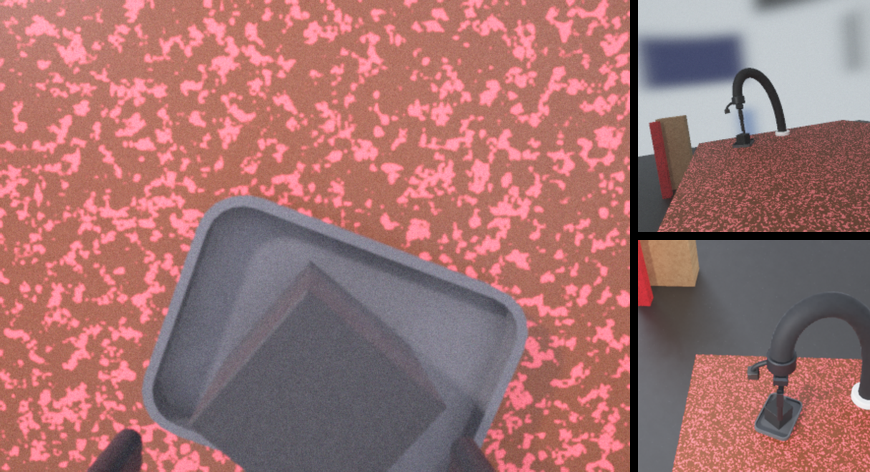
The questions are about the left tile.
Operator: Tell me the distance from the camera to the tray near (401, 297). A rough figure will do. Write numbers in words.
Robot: One hundred eighty millimetres.
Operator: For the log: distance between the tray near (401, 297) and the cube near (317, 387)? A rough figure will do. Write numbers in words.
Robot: Sixty-seven millimetres.
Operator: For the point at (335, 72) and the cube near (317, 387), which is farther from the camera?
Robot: The point at (335, 72).
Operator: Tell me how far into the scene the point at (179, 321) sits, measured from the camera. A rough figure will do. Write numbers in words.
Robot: One hundred eighty millimetres.
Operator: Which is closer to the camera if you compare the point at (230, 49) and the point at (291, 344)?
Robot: The point at (291, 344).
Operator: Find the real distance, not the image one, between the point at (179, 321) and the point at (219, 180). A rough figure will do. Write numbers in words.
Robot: Sixty-one millimetres.
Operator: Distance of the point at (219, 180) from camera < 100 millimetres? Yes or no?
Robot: No.
